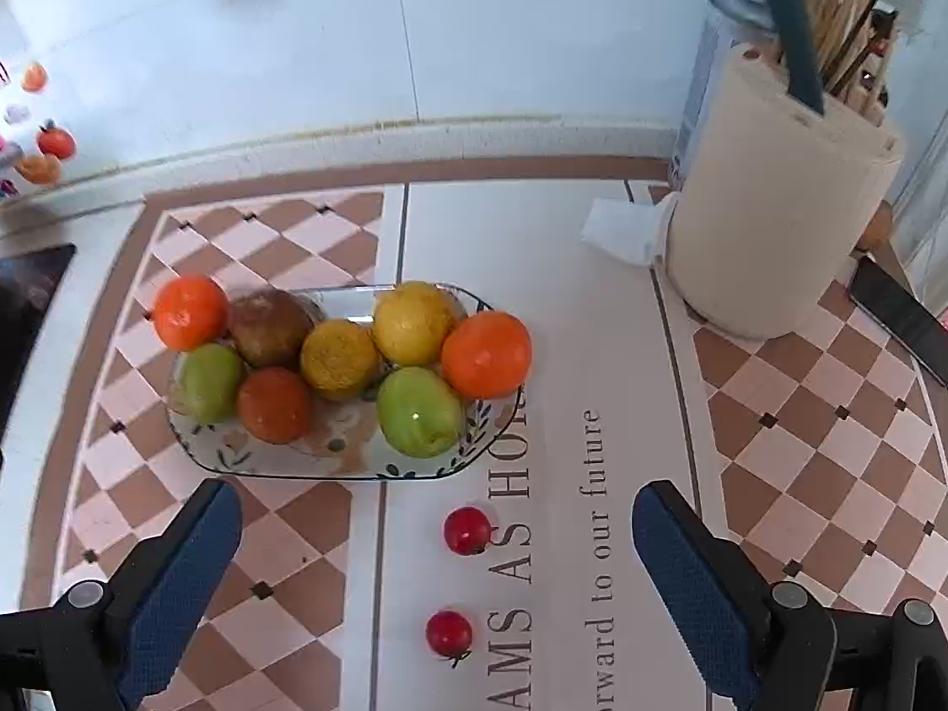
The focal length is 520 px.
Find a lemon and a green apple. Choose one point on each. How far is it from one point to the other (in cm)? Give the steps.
Lemon: pixel (337, 359), depth ~ 35.2 cm
Green apple: pixel (422, 417), depth ~ 32.7 cm
Gap in the image plane ~ 6.8 cm
Depth gap = 35.2 - 32.7 = 2.5 cm
Total distance = sqrt(gap in the image plane**2 + depth gap**2) = sqrt(6.8**2 + 2.5**2) = 7.2 cm
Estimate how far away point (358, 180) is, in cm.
52.9
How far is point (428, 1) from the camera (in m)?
0.386
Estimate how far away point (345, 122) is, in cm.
50.7
